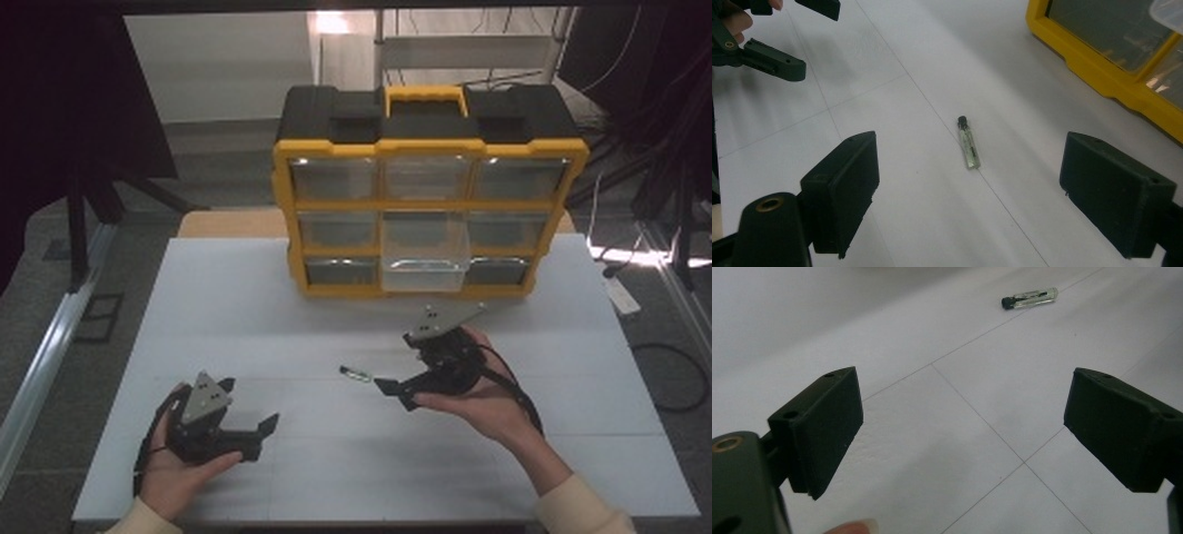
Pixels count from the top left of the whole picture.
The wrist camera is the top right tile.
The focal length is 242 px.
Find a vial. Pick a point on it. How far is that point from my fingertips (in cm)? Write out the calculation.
Where the fingertips would meet: pixel (966, 147), depth ≈ 11.2 cm
Vial: pixel (968, 142), depth ≈ 21.5 cm
Forward = object depth - fingertip depth = 21.5 - 11.2 = 10.3 cm
Right of the fingertips ≈ 1.0 cm
Down from the fingertips ≈ 0.2 cm
Distance = √(forward² + right² + down²) = √(10.3² + 1.0² + 0.2²) = 10.4 cm
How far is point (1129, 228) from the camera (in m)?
0.068
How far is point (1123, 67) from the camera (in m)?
0.221
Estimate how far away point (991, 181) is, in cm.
20.2
